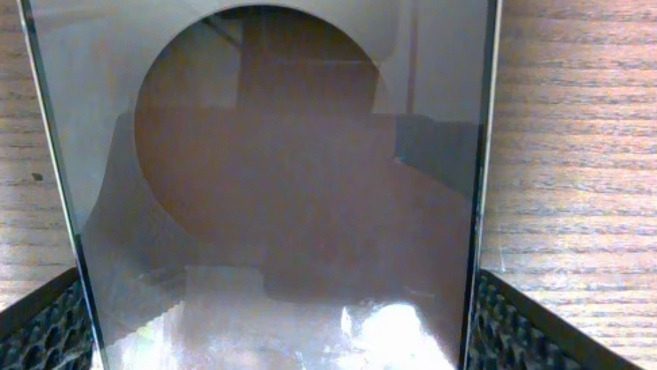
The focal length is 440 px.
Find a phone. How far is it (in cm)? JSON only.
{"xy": [261, 31], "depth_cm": 7.7}
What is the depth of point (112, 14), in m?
0.077
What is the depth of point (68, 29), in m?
0.078
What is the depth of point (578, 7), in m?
0.078
